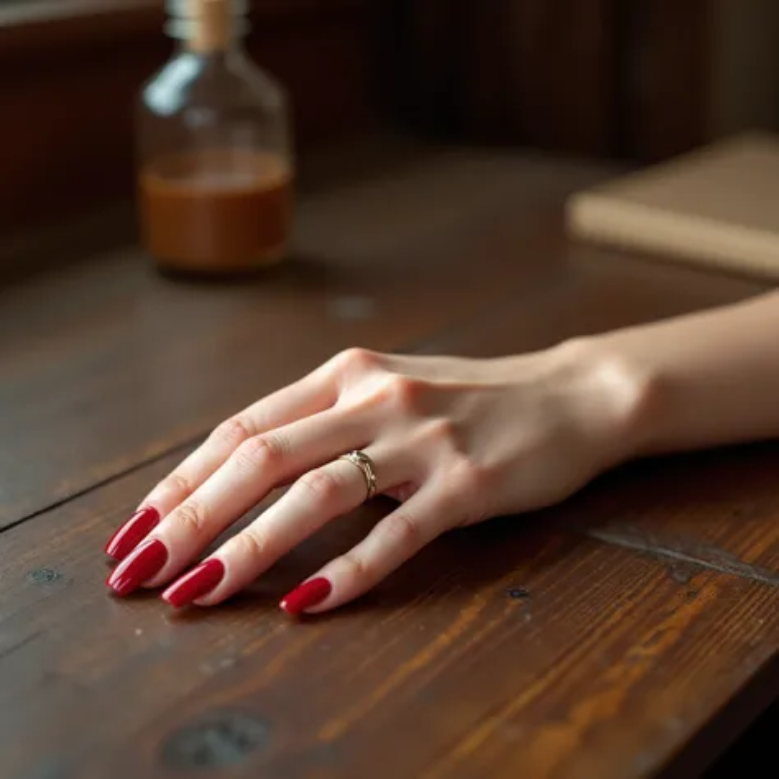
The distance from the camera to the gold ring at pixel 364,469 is 704 mm.
